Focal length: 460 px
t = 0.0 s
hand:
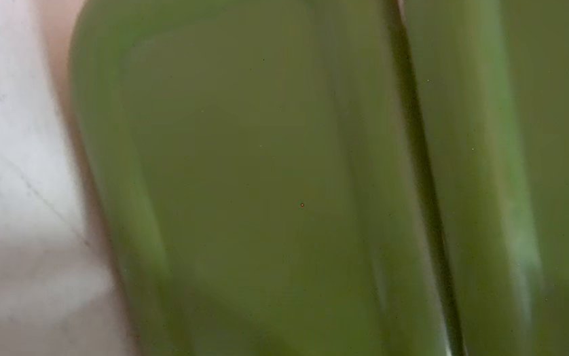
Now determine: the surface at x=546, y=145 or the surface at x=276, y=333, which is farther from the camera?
the surface at x=276, y=333
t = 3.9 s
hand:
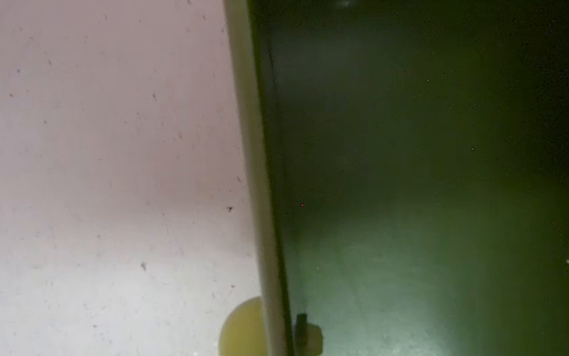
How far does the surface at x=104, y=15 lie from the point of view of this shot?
about 5.9 in
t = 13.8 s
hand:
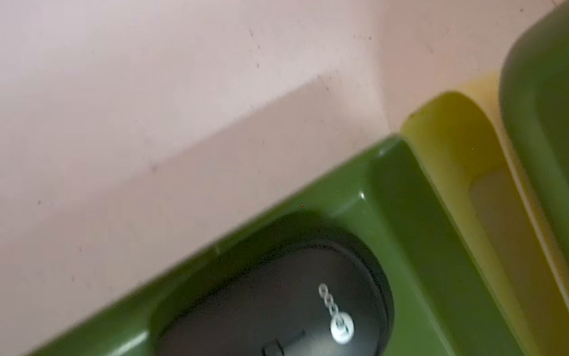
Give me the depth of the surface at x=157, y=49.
about 8.1 in
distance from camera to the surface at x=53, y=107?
about 7.5 in
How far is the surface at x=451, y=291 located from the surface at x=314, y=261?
about 2.5 in
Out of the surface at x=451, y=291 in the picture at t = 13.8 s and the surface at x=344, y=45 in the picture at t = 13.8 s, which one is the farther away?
the surface at x=344, y=45 in the picture at t = 13.8 s
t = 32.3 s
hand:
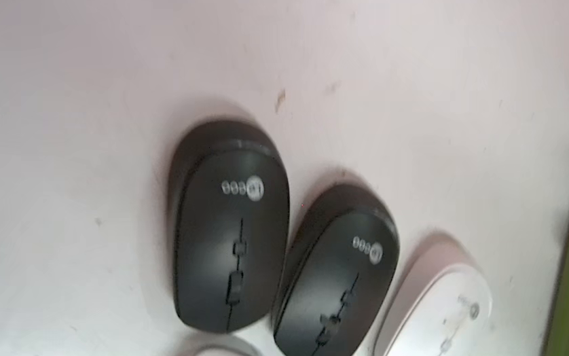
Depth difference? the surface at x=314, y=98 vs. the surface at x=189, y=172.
about 2.3 in
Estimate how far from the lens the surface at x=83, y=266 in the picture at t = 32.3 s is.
about 8.2 in
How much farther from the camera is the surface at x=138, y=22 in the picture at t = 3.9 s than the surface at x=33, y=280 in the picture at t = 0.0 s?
2.4 in
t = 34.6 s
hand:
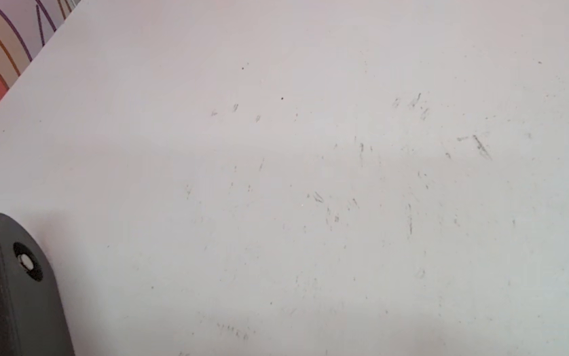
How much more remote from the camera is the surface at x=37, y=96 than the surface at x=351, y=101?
about 1.9 in
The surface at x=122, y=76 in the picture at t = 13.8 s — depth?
about 7.8 in
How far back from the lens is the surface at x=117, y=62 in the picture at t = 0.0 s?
about 3.5 in
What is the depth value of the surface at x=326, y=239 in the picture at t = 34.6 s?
about 8.2 in
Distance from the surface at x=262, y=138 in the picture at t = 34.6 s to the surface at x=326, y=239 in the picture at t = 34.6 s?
about 3.0 in
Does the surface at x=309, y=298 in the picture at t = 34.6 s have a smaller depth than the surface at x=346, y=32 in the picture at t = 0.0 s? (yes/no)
no
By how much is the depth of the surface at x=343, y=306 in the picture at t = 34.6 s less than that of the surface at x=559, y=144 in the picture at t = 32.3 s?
6.9 in
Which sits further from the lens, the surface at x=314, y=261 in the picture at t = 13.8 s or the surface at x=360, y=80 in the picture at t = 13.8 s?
the surface at x=360, y=80 in the picture at t = 13.8 s
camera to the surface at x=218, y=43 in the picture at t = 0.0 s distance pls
about 3.3 in
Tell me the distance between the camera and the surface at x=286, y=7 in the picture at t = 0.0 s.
about 3.1 in
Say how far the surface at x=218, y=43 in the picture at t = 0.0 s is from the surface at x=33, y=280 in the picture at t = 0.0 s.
about 2.2 in
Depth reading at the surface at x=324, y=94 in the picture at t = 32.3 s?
about 10.5 in
